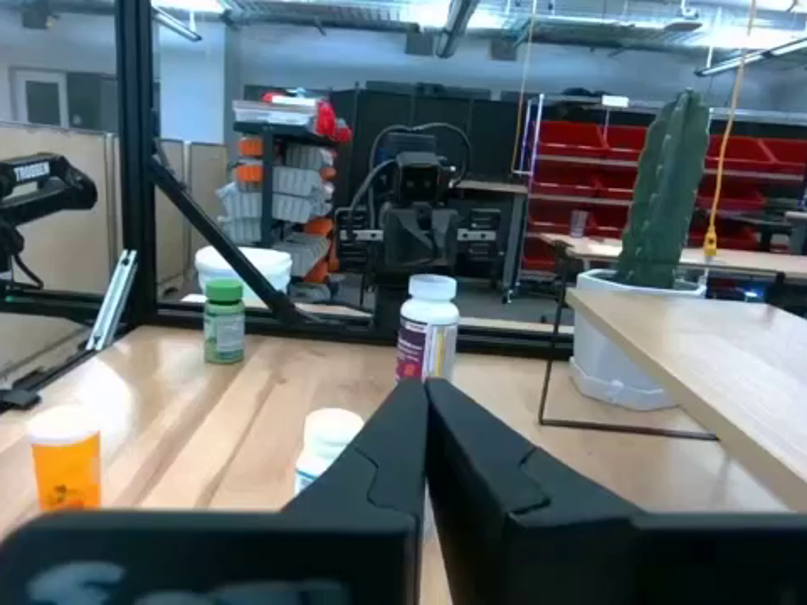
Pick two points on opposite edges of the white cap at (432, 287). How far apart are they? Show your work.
True span ≈ 5.1 cm
Endpoints: (409, 287), (456, 287)
Span in pixels = 456 - 409 = 47 px
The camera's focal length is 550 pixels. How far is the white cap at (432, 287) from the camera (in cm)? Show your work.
Distance from the camera = focal length * true span / span in pixels = 550 * 5.1 / 47 = 59.7 cm
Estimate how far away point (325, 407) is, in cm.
57.2
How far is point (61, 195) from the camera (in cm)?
79.7
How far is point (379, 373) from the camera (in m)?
0.67
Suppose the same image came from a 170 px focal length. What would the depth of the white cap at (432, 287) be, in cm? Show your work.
Distance from the camera = focal length * true span / span in pixels = 170 * 5.1 / 47 = 18.4 cm
